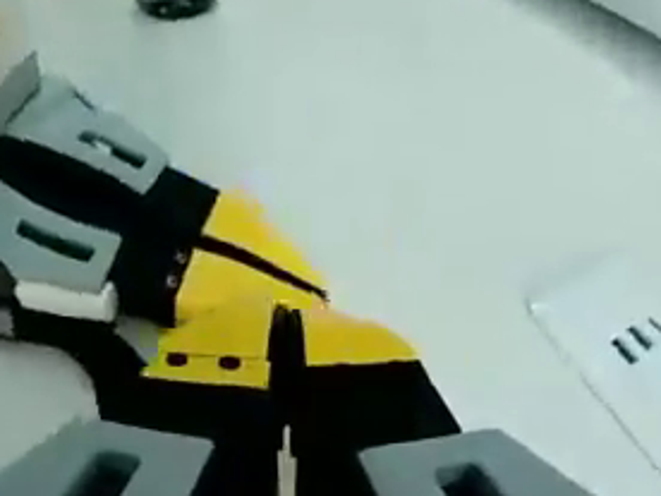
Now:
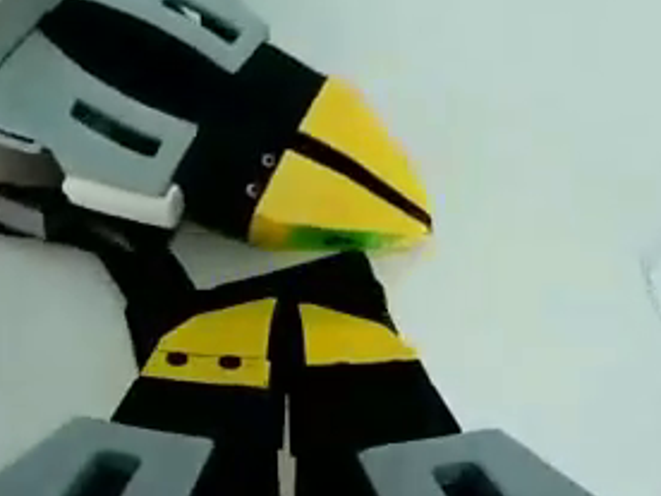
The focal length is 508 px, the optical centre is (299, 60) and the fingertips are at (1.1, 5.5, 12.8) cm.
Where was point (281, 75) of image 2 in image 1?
[183, 192]
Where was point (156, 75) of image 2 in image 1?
[81, 197]
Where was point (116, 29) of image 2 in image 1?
[43, 161]
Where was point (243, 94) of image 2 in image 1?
[153, 209]
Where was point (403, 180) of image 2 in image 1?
[298, 266]
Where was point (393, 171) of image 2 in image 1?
[289, 259]
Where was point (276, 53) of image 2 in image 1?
[177, 175]
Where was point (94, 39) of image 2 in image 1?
[27, 170]
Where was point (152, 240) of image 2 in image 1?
[97, 332]
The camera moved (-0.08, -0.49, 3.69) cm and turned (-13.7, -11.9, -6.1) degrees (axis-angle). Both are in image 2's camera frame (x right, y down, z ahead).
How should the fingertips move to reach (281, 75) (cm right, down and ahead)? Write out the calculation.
In image 1: (183, 192)
Lens distortion: too large to triangulate
Depth by eye: about 14.5 cm
Right of the camera = (x - centre x) * depth / focal length = (281 - 299) * 14.5 / 508 = -0.5 cm
Down from the camera = (y - centre y) * depth / focal length = (75 - 60) * 14.5 / 508 = 0.4 cm
Offset = (right, down, depth) - fingertips = (-0.5, 0.4, 14.5) - (1.1, 5.5, 12.8) = (-1.6, -5.1, 1.7) cm
Would the fingertips close on that exact spot? no
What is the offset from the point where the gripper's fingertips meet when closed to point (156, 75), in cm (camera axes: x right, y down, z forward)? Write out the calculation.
In image 1: (81, 197)
Lens distortion: too large to triangulate
Depth by eye: about 14.0 cm
Right of the camera: about -4.1 cm
Down from the camera: about 0.4 cm
Offset = (right, down, depth) - fingertips = (-4.1, 0.4, 14.0) - (1.1, 5.5, 12.8) = (-5.2, -5.1, 1.2) cm
Would the fingertips close on that exact spot? no
